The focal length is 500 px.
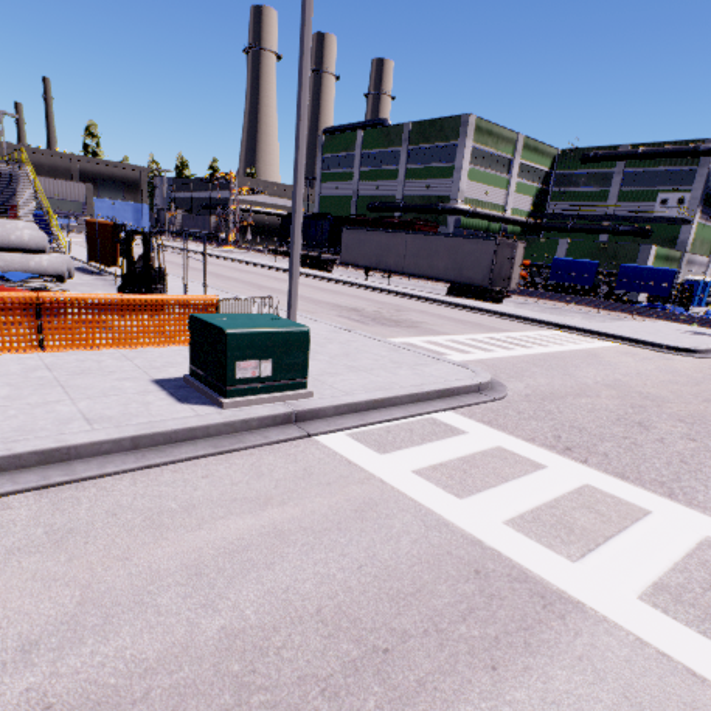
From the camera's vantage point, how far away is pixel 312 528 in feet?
15.3

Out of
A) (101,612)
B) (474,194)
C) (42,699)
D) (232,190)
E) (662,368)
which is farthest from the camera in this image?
(232,190)

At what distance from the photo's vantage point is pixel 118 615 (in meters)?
3.38

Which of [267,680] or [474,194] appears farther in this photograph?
[474,194]

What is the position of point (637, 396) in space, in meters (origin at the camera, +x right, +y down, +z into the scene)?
(6.46, 0.96, 11.03)

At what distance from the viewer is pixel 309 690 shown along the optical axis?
9.43ft

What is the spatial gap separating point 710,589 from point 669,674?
1.43 m

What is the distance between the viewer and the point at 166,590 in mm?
3665

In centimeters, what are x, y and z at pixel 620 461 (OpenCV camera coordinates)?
(392, 158, 702)

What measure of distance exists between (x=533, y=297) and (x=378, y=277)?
578 inches

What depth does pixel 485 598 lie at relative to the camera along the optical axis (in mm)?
3827

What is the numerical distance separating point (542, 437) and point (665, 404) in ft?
15.5

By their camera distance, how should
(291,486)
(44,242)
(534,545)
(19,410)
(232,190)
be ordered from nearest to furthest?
(534,545) → (291,486) → (19,410) → (44,242) → (232,190)

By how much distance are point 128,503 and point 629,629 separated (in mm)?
4598

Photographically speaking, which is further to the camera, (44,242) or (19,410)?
(44,242)

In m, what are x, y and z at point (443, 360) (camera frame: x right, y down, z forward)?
(2.06, 0.17, 11.50)

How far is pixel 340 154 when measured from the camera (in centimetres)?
6456

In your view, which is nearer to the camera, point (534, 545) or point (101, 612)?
point (101, 612)

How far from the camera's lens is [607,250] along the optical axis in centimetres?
4672

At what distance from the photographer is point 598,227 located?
52.8 metres

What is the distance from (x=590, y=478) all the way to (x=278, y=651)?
485 centimetres

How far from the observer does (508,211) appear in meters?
55.5

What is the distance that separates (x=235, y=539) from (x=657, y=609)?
3.68 meters
